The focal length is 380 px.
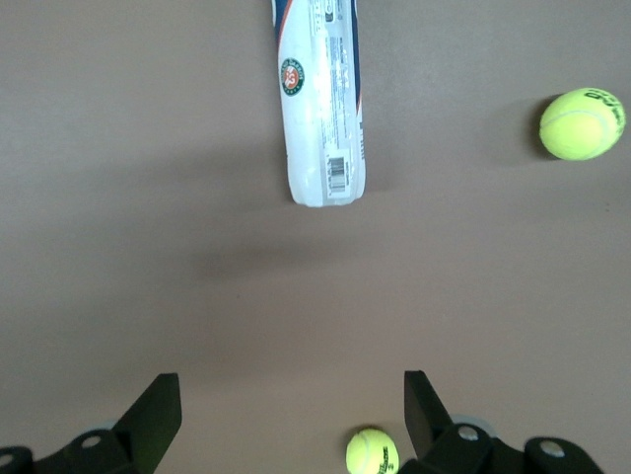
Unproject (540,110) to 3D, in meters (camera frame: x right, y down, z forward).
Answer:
(0.231, -0.133, 0.392)

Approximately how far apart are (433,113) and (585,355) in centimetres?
37.0

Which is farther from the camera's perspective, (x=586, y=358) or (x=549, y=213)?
(x=586, y=358)

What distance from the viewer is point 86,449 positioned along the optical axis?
0.099 metres

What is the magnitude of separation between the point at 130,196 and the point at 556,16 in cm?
47.3

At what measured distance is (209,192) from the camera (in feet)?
1.378

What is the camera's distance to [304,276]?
1.480 feet

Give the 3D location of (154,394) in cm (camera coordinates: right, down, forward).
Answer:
(-5.6, 5.3, 12.9)

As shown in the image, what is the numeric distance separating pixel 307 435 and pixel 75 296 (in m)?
0.351

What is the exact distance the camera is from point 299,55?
1.052 feet

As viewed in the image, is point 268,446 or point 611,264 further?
point 268,446

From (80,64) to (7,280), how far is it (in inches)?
10.70

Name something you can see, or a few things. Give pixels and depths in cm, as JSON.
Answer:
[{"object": "can", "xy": [323, 118], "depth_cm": 33.2}]

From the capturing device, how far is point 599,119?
33.8 centimetres

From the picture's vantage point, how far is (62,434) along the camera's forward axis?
1.721 ft

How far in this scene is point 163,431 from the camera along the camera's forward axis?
0.132m

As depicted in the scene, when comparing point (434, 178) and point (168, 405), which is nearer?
point (168, 405)

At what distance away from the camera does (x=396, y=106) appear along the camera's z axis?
1.289 ft
